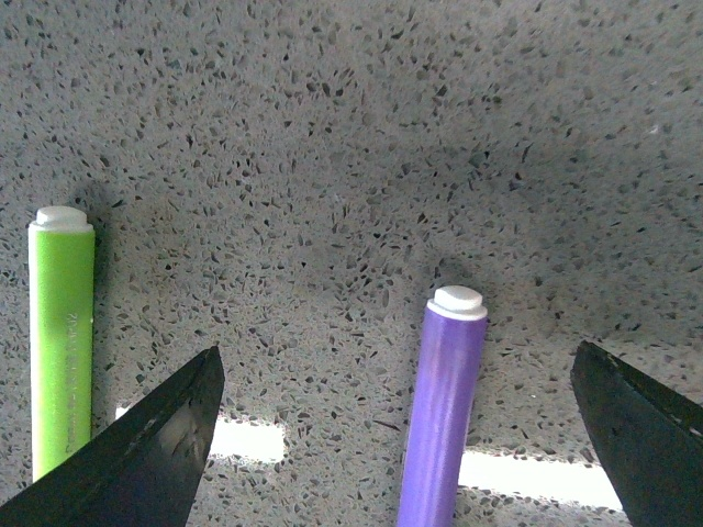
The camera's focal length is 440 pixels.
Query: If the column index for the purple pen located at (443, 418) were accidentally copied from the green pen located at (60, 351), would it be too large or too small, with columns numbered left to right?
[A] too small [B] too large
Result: [A]
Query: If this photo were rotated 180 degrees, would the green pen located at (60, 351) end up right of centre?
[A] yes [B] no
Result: [A]
